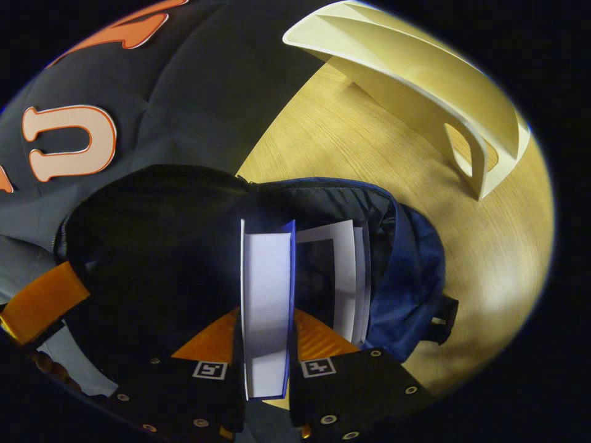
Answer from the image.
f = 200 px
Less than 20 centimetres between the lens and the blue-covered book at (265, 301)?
Yes.

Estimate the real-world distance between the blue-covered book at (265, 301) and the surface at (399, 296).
Close to 14.5 centimetres.

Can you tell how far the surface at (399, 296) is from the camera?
Its depth is about 17.2 centimetres.

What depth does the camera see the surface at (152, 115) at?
Around 29.9 centimetres.

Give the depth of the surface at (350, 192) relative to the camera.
Estimated at 22.4 centimetres.

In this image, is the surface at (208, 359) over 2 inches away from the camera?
Yes.

